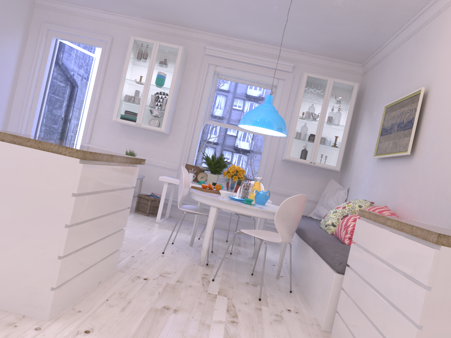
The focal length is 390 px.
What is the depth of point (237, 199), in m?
3.814
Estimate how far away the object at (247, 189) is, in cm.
399.7
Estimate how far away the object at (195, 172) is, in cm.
584.4
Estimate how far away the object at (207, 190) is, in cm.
419.2
